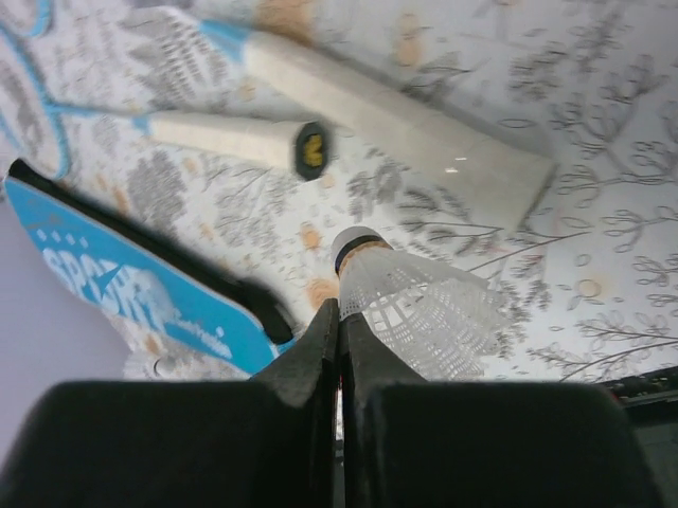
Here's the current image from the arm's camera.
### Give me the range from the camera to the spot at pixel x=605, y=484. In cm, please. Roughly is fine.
Around 3 cm.

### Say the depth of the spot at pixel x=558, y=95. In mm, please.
Around 151 mm.

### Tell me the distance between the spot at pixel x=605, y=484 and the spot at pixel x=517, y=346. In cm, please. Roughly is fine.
Around 20 cm.

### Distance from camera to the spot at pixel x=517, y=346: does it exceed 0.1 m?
Yes.

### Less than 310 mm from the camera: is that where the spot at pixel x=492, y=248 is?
Yes.

